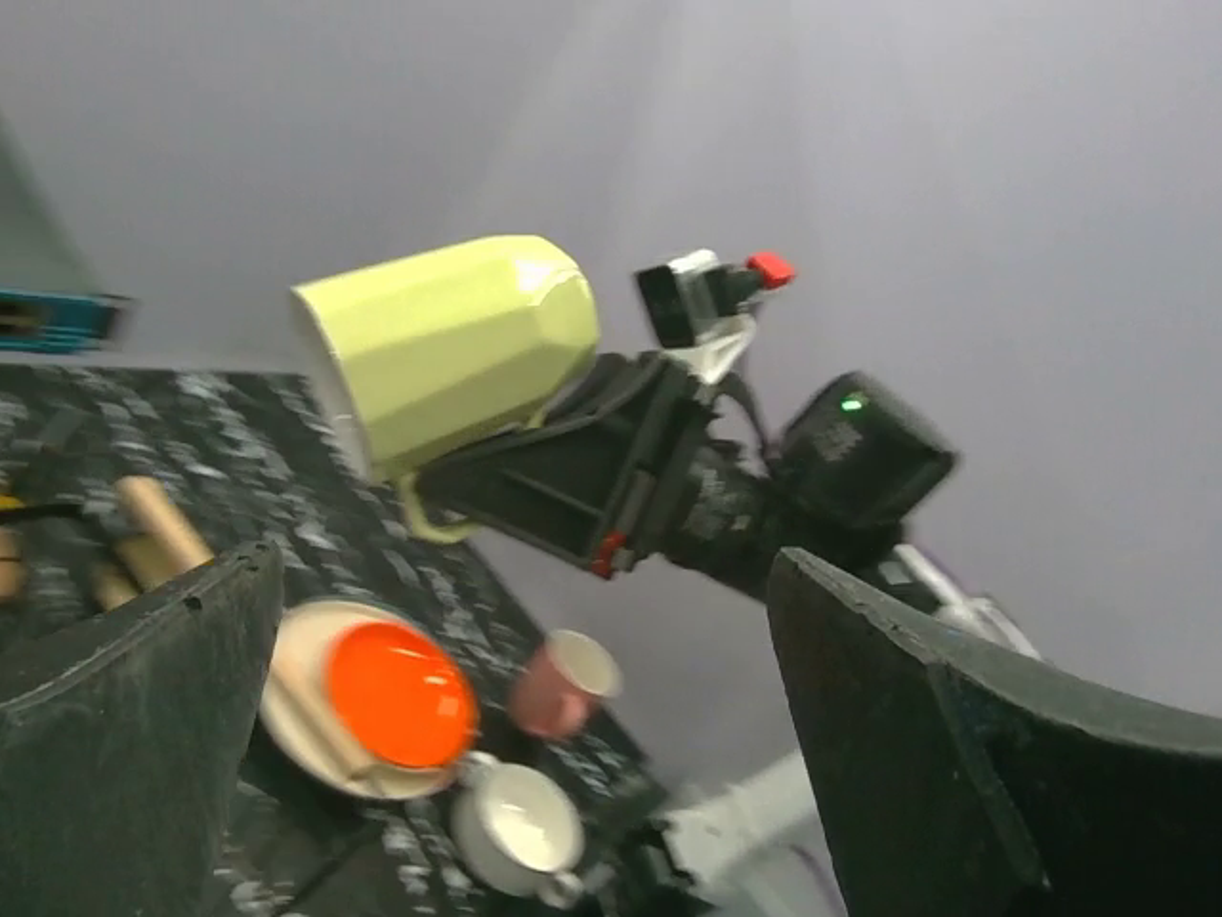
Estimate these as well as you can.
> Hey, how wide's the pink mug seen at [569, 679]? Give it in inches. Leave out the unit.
3.2
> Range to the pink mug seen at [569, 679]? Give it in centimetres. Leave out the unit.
84.1
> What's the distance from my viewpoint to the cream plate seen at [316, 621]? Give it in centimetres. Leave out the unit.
78.4
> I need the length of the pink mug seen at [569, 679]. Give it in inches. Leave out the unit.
4.9
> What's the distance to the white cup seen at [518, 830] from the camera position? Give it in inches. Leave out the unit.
28.6
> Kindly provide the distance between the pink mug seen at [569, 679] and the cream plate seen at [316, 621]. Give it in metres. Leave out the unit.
0.260
